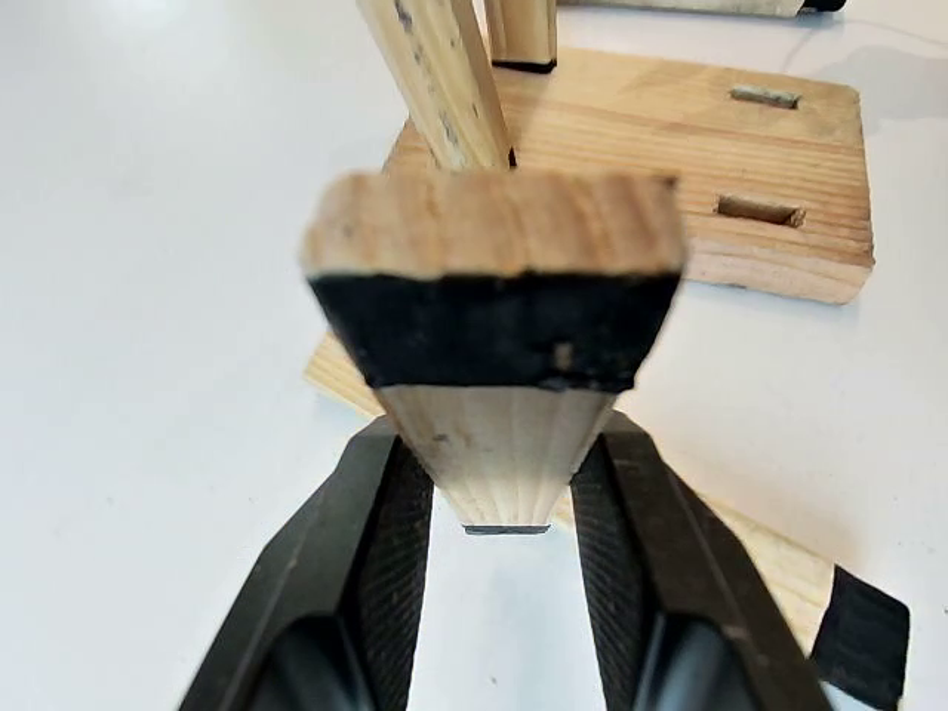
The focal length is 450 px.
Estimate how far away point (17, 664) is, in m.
0.162
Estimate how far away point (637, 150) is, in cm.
23.4
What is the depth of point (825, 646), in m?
0.125
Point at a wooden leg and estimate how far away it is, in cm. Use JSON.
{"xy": [430, 43], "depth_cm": 16.3}
